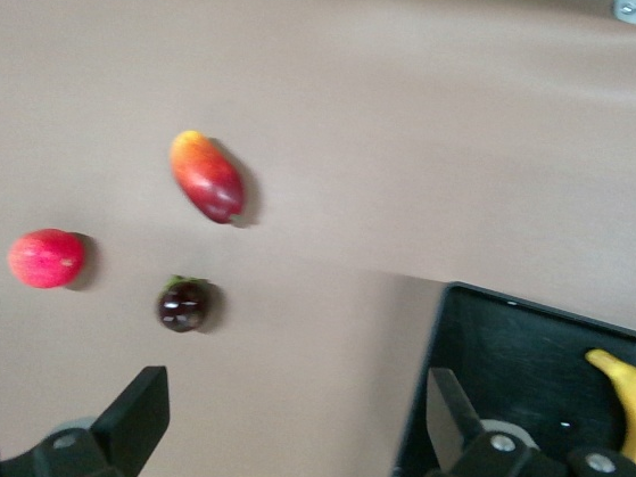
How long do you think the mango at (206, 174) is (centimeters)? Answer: 11.7 centimeters
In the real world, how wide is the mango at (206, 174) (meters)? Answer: 0.063 meters
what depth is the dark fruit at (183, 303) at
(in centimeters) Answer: 49.6 centimeters
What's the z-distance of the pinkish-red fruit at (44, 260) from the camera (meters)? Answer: 0.526 meters
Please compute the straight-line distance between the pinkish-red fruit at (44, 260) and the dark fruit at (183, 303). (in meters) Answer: 0.186 meters
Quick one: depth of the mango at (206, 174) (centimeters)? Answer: 49.0 centimeters
